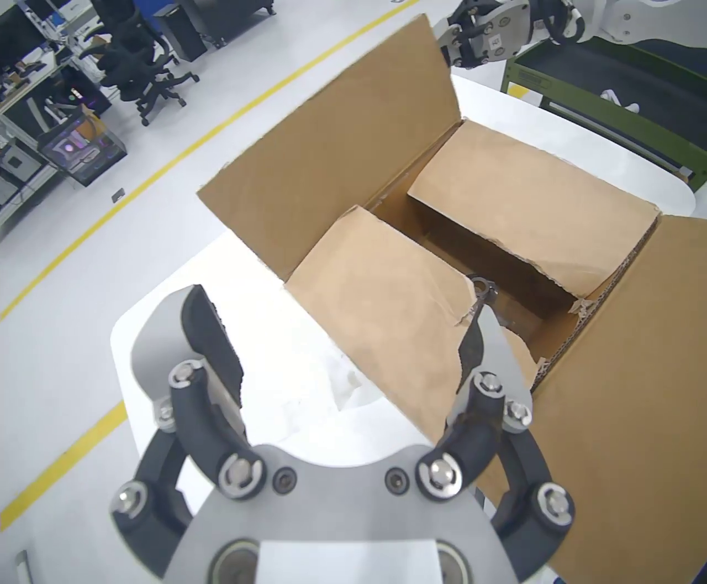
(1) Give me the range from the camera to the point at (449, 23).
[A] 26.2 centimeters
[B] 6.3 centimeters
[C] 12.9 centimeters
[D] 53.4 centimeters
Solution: [A] 26.2 centimeters
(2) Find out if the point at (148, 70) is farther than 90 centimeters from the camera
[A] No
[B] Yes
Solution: [B] Yes
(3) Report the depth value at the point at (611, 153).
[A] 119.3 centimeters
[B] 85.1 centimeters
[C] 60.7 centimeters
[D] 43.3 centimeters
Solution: [D] 43.3 centimeters
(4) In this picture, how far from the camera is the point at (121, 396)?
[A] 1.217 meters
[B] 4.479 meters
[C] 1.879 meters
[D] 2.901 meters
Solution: [A] 1.217 meters
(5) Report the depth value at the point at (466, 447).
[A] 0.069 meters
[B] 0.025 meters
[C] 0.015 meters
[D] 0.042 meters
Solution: [A] 0.069 meters
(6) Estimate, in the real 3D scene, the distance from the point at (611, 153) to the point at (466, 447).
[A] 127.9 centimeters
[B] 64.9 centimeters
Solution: [B] 64.9 centimeters
